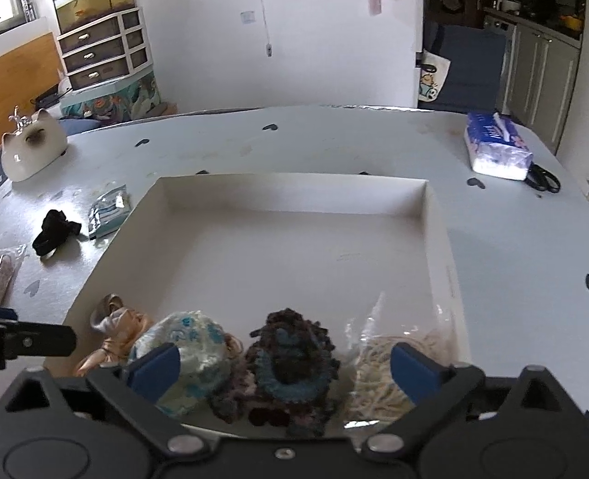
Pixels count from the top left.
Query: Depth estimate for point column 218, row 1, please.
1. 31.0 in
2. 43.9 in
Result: 2. 43.9 in
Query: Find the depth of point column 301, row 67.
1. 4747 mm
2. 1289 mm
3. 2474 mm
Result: 2. 1289 mm
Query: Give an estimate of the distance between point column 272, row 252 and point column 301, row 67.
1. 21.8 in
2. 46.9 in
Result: 2. 46.9 in
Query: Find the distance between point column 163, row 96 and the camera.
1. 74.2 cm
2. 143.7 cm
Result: 2. 143.7 cm
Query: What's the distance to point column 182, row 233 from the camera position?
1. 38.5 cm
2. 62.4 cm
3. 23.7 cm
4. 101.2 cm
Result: 1. 38.5 cm
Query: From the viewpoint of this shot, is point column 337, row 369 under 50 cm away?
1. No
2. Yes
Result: 2. Yes
